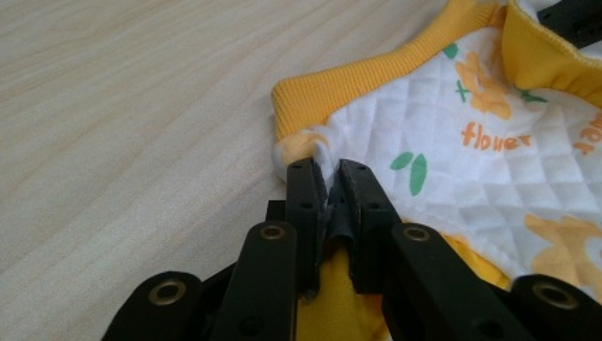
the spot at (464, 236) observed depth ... 8.5 centimetres
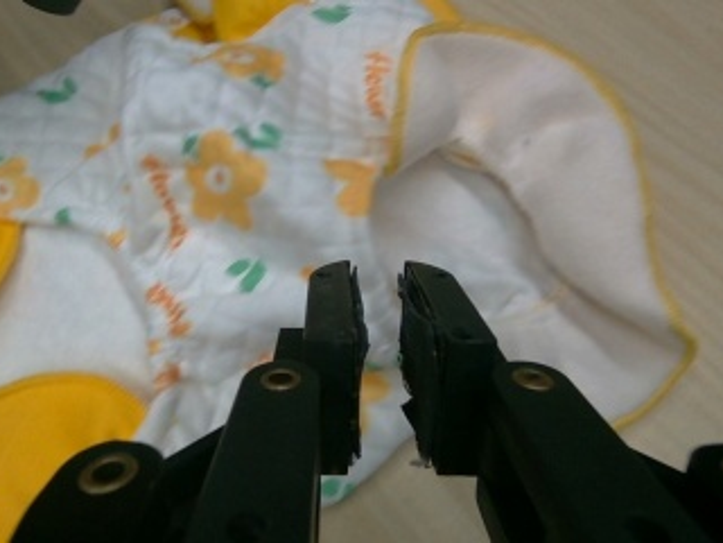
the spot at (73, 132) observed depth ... 17.5 centimetres
